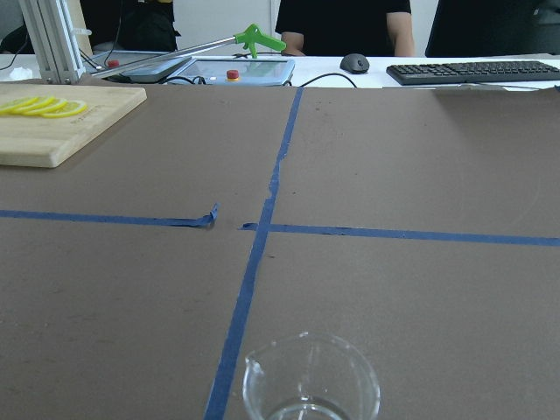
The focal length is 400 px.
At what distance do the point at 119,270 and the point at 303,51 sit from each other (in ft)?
4.777

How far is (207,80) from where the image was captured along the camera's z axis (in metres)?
0.963

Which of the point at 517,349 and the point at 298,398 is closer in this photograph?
the point at 298,398

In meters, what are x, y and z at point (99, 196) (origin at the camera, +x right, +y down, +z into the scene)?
(-0.172, -0.012, 0.384)

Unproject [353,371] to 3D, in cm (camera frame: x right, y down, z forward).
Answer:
(4.0, 9.0, 22.4)

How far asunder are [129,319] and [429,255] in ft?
0.711

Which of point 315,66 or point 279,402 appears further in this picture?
point 315,66

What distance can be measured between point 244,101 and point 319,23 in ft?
3.517

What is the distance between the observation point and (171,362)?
22.9 cm

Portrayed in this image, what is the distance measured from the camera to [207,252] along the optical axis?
1.022 feet

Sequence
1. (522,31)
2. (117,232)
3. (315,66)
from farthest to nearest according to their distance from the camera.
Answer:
(315,66) → (522,31) → (117,232)

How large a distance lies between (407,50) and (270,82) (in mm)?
733

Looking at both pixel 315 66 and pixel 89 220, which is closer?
pixel 89 220

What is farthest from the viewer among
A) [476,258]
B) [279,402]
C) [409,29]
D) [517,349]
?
[409,29]

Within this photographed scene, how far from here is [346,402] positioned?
0.681 ft

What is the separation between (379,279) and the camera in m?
0.284

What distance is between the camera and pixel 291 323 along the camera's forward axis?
25.2 cm

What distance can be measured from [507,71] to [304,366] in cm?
109.7

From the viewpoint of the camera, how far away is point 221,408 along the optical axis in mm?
205

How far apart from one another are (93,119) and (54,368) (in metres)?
0.361

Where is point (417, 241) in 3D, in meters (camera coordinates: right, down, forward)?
(0.108, 0.026, 0.319)

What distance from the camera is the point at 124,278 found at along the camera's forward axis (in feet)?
0.944

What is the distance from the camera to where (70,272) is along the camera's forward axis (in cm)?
29.4
